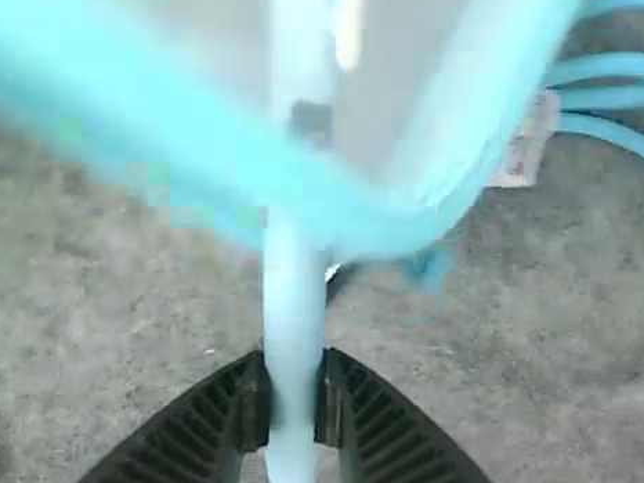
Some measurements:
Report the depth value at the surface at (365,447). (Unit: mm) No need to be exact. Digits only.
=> 103
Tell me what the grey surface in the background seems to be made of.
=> It looks like rough concrete or stone.
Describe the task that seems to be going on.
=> Gripping and moving a light blue object.
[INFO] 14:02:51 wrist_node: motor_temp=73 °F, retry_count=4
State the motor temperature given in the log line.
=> 73 °F
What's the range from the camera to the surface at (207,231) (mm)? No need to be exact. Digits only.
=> 194
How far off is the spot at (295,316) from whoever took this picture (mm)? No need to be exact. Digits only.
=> 123
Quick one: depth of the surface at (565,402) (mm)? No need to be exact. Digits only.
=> 211
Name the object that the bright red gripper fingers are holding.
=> The fingers are black, not red; they hold a pale blue rod-like part.
